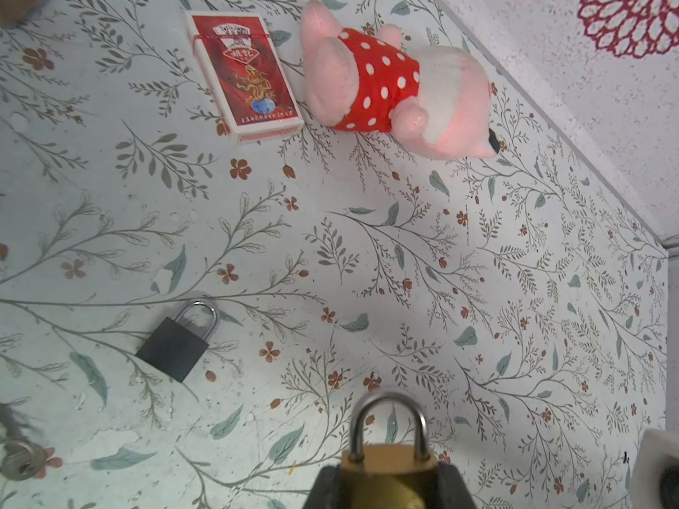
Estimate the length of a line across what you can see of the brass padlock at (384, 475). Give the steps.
True size ≈ 2.3 cm
Opposite edges: (341, 475), (436, 475)
Size in pixels = 436 - 341 = 95 px
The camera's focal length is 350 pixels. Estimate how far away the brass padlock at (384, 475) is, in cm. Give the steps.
Distance from the camera = focal length · true size / size in pixels = 350 · 2.3 / 95 = 8.5 cm
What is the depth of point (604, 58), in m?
0.481
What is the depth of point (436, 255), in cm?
37.0
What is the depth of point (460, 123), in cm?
30.8
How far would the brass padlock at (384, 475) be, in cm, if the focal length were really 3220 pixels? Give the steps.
Distance from the camera = focal length · true size / size in pixels = 3220 · 2.3 / 95 = 78.0 cm
